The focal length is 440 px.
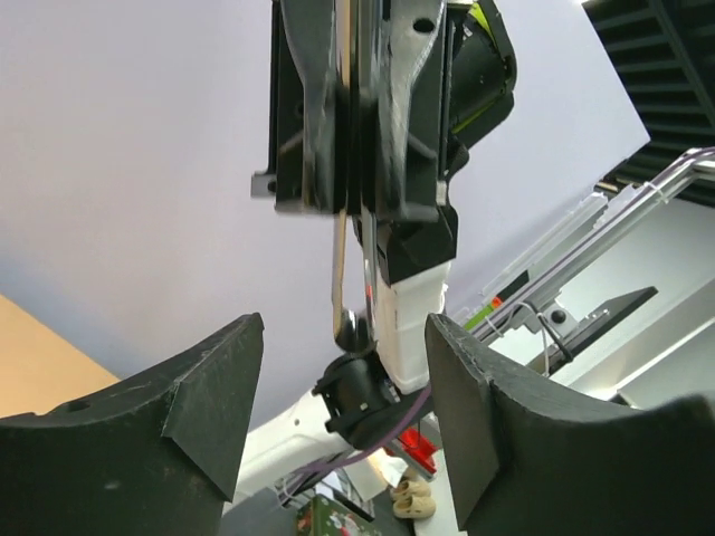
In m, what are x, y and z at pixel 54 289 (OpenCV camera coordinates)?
(-0.487, 0.024, 0.687)

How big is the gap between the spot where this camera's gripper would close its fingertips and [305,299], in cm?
60.7

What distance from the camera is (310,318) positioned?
0.764 metres

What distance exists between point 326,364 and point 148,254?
1.169 feet

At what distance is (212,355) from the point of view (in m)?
0.103

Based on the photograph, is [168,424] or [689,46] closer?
[168,424]

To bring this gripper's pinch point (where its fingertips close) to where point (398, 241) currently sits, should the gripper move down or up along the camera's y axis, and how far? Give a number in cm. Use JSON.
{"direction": "up", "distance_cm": 3.8}

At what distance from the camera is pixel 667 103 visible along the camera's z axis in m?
2.517

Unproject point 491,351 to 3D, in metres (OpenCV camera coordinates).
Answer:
(0.032, 0.019, 0.106)

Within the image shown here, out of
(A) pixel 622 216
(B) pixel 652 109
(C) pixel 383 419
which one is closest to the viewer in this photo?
(C) pixel 383 419

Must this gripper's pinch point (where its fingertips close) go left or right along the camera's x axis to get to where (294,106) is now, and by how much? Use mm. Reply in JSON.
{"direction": "left", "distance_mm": 20}

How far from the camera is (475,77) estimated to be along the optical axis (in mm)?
240

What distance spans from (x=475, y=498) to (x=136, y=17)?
69.9 centimetres

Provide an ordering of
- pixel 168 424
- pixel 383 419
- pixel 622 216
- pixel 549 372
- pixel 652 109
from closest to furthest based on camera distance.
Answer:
pixel 168 424, pixel 383 419, pixel 549 372, pixel 622 216, pixel 652 109

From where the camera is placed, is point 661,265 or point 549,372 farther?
point 661,265

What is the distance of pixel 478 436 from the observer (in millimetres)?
88

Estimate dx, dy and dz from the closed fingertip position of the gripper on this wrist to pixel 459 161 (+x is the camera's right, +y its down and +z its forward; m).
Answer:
(0.070, -0.089, 0.132)

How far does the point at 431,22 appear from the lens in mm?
153

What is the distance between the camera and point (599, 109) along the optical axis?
0.701m

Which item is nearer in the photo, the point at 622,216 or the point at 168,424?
the point at 168,424

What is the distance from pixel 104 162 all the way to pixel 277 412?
0.515 m

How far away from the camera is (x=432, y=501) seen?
2309 millimetres

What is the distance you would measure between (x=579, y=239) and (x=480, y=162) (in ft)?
0.758

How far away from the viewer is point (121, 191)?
0.650m

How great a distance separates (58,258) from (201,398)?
725 mm

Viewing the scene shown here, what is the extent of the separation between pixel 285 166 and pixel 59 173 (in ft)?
2.052

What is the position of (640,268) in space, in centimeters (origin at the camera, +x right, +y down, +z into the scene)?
(201.3, -4.2, 311.4)
